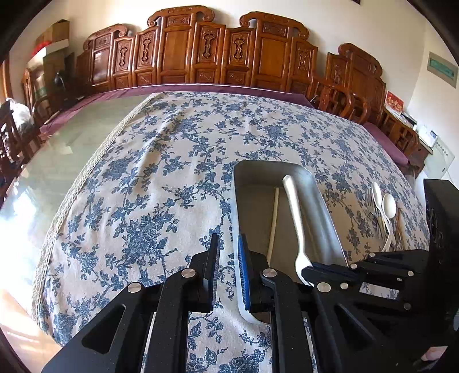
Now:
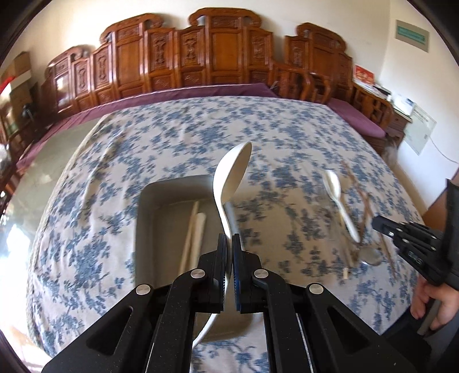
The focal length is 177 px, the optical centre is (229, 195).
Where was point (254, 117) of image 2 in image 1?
[308, 125]
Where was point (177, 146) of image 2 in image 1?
[246, 135]
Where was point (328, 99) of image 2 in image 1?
[364, 121]
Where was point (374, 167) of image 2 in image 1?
[403, 189]
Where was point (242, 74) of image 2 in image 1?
[284, 82]
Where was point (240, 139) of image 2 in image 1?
[302, 141]
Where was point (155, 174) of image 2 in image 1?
[228, 156]
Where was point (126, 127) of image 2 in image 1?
[183, 107]
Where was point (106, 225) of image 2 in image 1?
[173, 196]
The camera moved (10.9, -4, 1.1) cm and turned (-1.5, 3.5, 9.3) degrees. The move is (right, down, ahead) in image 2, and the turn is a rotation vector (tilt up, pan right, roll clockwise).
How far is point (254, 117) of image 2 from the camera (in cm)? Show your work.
Same point in image 1: (308, 125)
Lens distortion: too large to triangulate
Estimated depth: about 49.4 cm
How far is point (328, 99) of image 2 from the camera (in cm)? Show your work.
Same point in image 1: (364, 121)
Lens distortion: too large to triangulate
Estimated depth: about 71.9 cm
